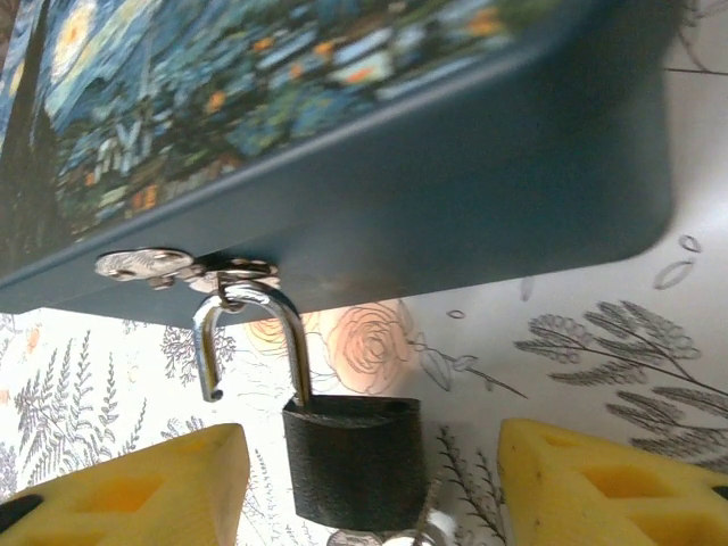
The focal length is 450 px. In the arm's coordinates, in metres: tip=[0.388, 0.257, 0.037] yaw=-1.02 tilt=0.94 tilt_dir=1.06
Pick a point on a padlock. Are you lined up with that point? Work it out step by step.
Padlock: at (353, 455)
Going straight down, the gripper lands at: (373, 441)
Offset right in the image ≈ -0.002 m
Offset up in the image ≈ -0.002 m
Image right, in the arm's axes = (cos(yaw), sin(yaw)) = (cos(-1.02), sin(-1.02)) = (0.523, -0.852)
Image up, in the arm's axes = (-sin(yaw), cos(yaw)) = (0.852, 0.523)
Move = offset right · image right + offset up · image up = -0.002 · (0.523, -0.852) + (-0.002) · (0.852, 0.523) = (-0.003, 0.001) m
Target = tip + move = (0.388, 0.257) + (-0.003, 0.001) = (0.385, 0.258) m
Distance to move = √((-0.003)² + 0.001²) = 0.003 m
Lined up (within 0.02 m)? 0.003 < 0.02, so yes
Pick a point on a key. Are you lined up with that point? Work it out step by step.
Key: at (424, 526)
Going straight down, the gripper lands at: (373, 441)
Offset right in the image ≈ 0.001 m
Offset up in the image ≈ -0.019 m
Image right, in the arm's axes = (cos(yaw), sin(yaw)) = (cos(-1.02), sin(-1.02)) = (0.523, -0.852)
Image up, in the arm's axes = (-sin(yaw), cos(yaw)) = (0.852, 0.523)
Move = offset right · image right + offset up · image up = 0.001 · (0.523, -0.852) + (-0.019) · (0.852, 0.523) = (-0.016, -0.011) m
Target = tip + move = (0.388, 0.257) + (-0.016, -0.011) = (0.372, 0.246) m
Distance to move = √((-0.016)² + (-0.011)²) = 0.019 m
Lined up (within 0.02 m)? 0.019 < 0.02, so yes
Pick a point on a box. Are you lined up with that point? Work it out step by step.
Box: at (398, 171)
Going straight down, the gripper lands at: (373, 441)
Offset right in the image ≈ 0.035 m
Offset up in the image ≈ 0.030 m
Image right, in the arm's axes = (cos(yaw), sin(yaw)) = (cos(-1.02), sin(-1.02)) = (0.523, -0.852)
Image up, in the arm's axes = (-sin(yaw), cos(yaw)) = (0.852, 0.523)
Move = offset right · image right + offset up · image up = 0.035 · (0.523, -0.852) + 0.030 · (0.852, 0.523) = (0.044, -0.014) m
Target = tip + move = (0.388, 0.257) + (0.044, -0.014) = (0.432, 0.243) m
Distance to move = √(0.044² + (-0.014)²) = 0.046 m
Lined up (within 0.02 m)? 0.046 ≥ 0.02, so no
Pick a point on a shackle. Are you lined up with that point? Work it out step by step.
Shackle: at (246, 330)
Going straight down, the gripper lands at: (373, 441)
Offset right in the image ≈ -0.068 m
Offset up in the image ≈ 0.037 m
Image right, in the arm's axes = (cos(yaw), sin(yaw)) = (cos(-1.02), sin(-1.02)) = (0.523, -0.852)
Image up, in the arm's axes = (-sin(yaw), cos(yaw)) = (0.852, 0.523)
Move = offset right · image right + offset up · image up = -0.068 · (0.523, -0.852) + 0.037 · (0.852, 0.523) = (-0.004, 0.077) m
Target = tip + move = (0.388, 0.257) + (-0.004, 0.077) = (0.384, 0.334) m
Distance to move = √((-0.004)² + 0.077²) = 0.077 m
Lined up (within 0.02 m)? 0.077 ≥ 0.02, so no
